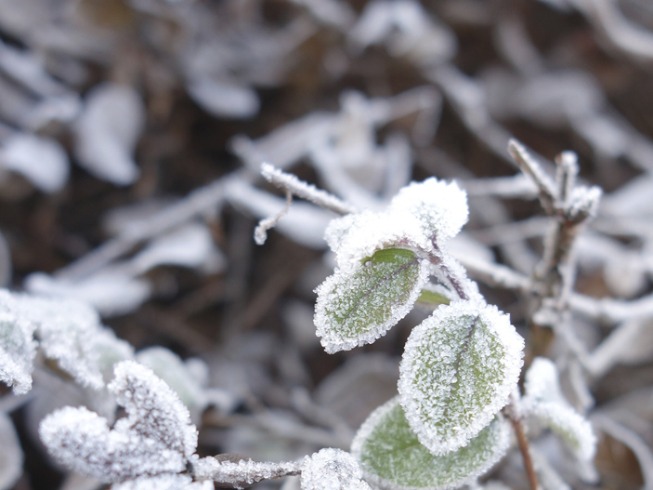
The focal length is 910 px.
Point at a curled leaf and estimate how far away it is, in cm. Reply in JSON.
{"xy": [458, 373], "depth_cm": 15.0}
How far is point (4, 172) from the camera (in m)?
0.256
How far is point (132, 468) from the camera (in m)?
0.148
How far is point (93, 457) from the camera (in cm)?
14.5
